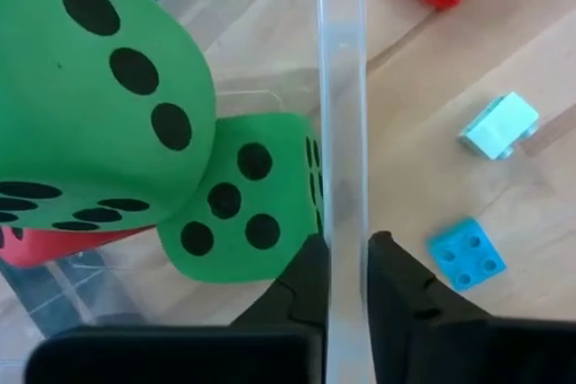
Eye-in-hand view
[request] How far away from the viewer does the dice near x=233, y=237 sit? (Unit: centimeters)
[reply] about 16.9cm
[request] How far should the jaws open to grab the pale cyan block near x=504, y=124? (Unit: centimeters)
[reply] about 2.2cm
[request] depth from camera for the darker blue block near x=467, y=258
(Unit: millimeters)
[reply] about 209mm
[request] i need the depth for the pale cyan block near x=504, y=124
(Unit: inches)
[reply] about 7.4in
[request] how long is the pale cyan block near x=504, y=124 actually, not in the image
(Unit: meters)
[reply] about 0.034m
